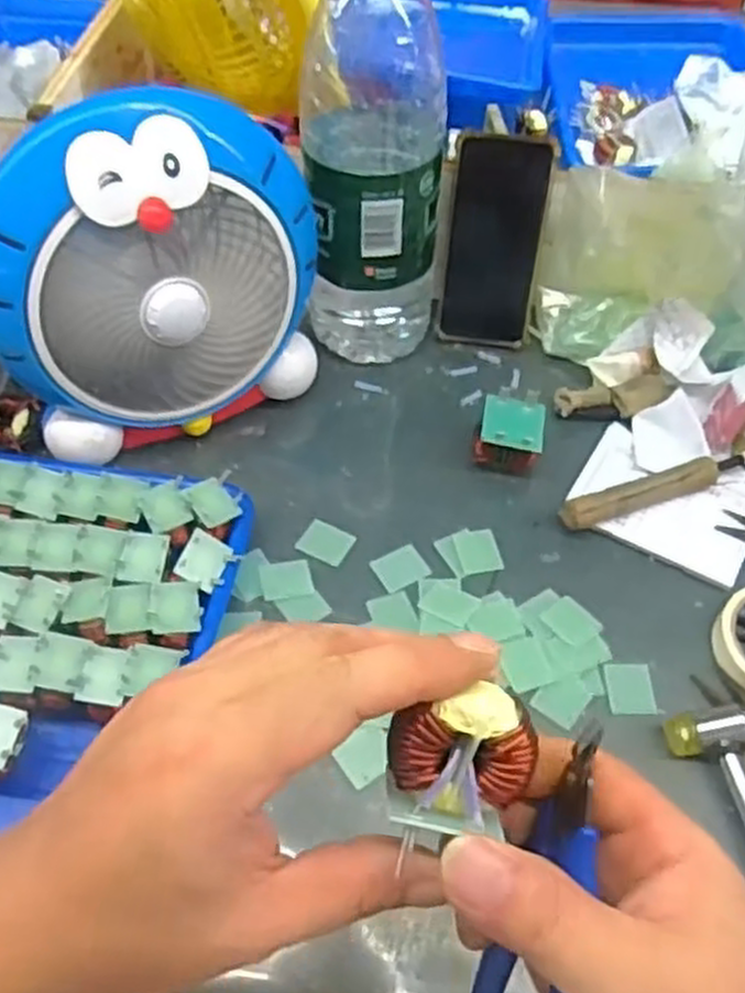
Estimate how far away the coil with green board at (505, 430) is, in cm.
66.6
